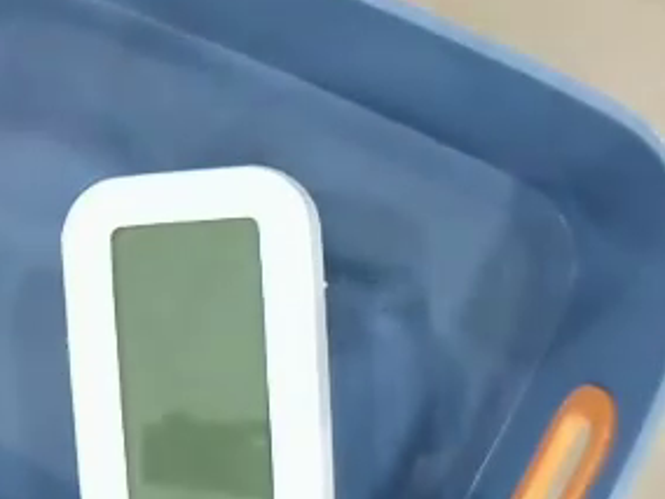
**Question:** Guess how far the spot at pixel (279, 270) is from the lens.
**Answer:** Approx. 22.1 centimeters

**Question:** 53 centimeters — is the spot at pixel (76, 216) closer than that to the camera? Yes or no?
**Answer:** Yes

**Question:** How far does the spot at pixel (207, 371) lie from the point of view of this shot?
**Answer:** Approx. 21.9 centimeters

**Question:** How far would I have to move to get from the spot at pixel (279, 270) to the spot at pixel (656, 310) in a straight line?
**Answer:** Approx. 9.7 centimeters

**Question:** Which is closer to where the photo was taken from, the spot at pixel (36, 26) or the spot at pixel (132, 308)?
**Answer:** The spot at pixel (132, 308)

